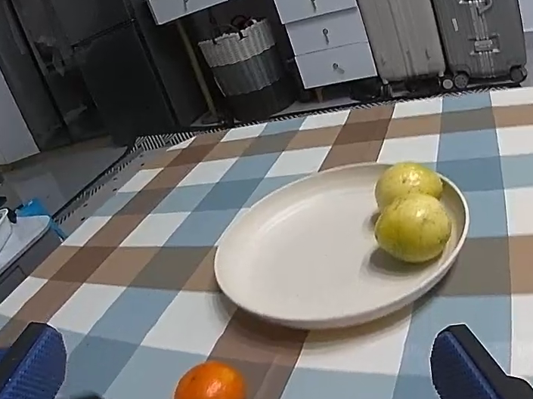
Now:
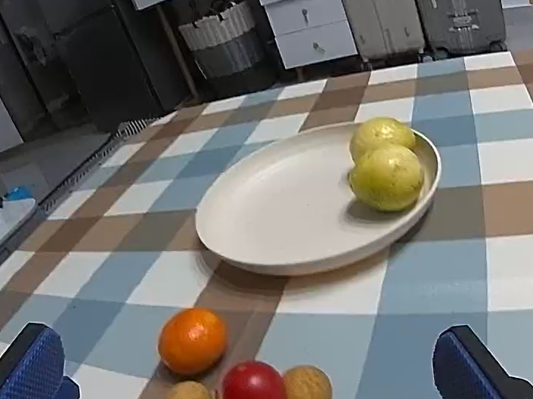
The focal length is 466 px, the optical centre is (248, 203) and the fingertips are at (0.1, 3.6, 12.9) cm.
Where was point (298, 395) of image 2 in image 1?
out of view
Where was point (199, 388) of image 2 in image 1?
out of view
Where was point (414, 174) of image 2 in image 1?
[442, 227]
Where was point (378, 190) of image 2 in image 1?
[404, 242]
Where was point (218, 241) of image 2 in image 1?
[237, 287]
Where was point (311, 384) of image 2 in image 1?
out of view
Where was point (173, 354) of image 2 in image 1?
out of view
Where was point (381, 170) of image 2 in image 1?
[408, 222]
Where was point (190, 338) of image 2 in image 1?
[207, 397]
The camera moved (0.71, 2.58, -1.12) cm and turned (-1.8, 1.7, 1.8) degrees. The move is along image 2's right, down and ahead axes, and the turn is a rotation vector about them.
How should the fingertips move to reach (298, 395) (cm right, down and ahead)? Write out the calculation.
In image 1: out of view, so can't triangulate
Estimated depth ≈ 23.1 cm
Right of the camera ≈ 2.6 cm
Down from the camera ≈ 10.2 cm
Offset = (right, down, depth) - fingertips = (2.6, 10.2, 23.1) - (0.1, 3.6, 12.9) = (2.5, 6.6, 10.2) cm
If I closed now, would that point be between the fingertips? no
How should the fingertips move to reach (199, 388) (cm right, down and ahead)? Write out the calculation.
In image 1: out of view, so can't triangulate
Estimated depth ≈ 26.3 cm
Right of the camera ≈ -3.0 cm
Down from the camera ≈ 11.1 cm
Offset = (right, down, depth) - fingertips = (-3.0, 11.1, 26.3) - (0.1, 3.6, 12.9) = (-3.1, 7.5, 13.4) cm
If I closed now, would that point be between the fingertips? no
